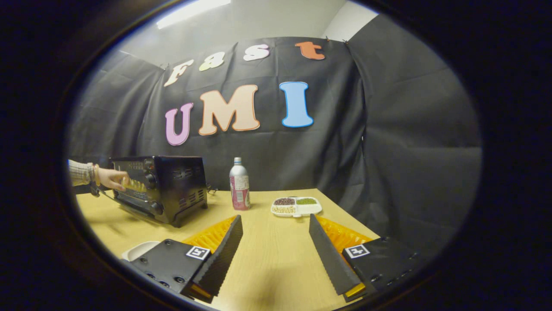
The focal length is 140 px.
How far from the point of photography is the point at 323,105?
2.408ft

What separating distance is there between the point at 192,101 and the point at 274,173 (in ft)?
2.59

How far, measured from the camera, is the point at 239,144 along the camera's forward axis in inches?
30.20

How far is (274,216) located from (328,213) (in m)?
0.17

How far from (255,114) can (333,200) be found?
776 mm

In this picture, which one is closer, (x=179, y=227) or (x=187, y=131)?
(x=179, y=227)

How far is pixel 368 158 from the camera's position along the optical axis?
0.75 meters

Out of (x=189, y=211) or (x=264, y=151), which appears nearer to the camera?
(x=189, y=211)

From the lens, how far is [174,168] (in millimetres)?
310

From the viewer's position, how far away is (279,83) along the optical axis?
72.8 cm

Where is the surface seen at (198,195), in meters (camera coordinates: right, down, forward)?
(-0.287, 0.139, 0.427)

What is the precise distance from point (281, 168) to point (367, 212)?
0.67 m

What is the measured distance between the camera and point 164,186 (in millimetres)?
254

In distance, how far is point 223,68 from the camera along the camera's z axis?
0.74 meters

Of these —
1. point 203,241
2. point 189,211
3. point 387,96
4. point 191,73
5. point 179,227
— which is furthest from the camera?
point 191,73

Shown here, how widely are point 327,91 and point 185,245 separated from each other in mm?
926

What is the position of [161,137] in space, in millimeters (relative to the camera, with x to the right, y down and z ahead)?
(-893, -204, 778)

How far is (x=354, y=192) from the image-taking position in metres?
0.82

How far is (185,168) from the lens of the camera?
1.194ft

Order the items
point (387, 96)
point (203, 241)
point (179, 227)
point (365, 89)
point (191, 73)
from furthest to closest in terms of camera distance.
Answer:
point (191, 73) → point (365, 89) → point (387, 96) → point (179, 227) → point (203, 241)

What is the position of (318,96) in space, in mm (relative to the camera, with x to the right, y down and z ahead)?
(224, -435, 732)

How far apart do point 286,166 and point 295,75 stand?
645 millimetres

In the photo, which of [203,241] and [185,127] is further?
[185,127]
